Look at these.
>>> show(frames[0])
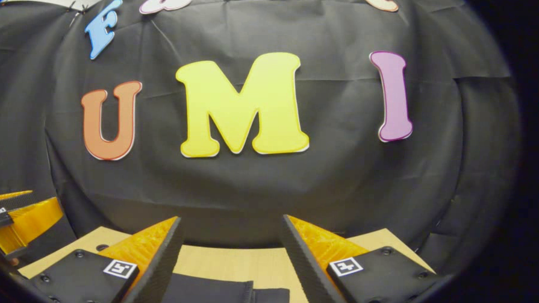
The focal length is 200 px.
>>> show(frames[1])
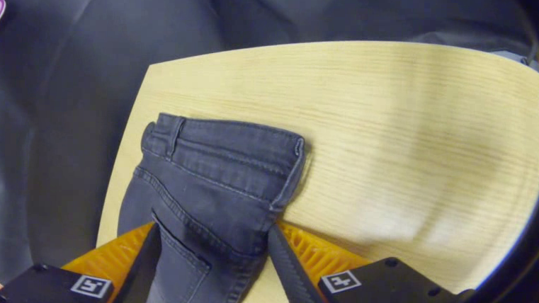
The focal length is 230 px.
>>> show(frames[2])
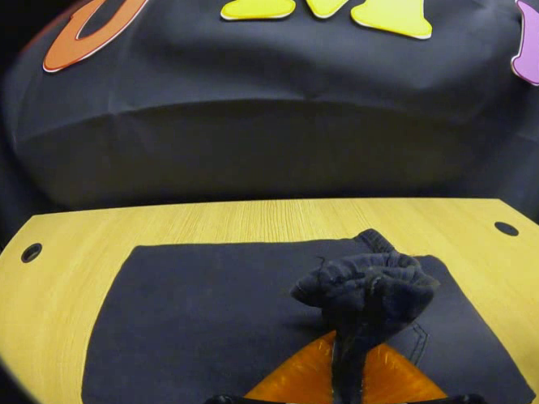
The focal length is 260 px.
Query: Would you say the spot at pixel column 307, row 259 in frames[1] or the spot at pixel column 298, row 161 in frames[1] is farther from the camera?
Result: The spot at pixel column 298, row 161 in frames[1].
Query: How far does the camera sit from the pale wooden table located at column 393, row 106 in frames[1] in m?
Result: 0.119 meters.
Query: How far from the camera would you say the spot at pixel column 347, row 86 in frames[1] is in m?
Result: 0.140 meters.
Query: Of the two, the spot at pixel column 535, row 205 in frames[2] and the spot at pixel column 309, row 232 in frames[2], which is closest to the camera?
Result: The spot at pixel column 309, row 232 in frames[2].
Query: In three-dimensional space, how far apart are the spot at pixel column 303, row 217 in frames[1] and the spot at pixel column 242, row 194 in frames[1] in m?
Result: 0.044 meters.
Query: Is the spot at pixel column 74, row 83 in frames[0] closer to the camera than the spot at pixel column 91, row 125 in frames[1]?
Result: No.
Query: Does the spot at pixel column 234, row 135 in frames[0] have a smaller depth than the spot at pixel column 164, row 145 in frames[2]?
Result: No.
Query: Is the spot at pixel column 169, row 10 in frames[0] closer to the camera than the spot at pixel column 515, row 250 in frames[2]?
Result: No.
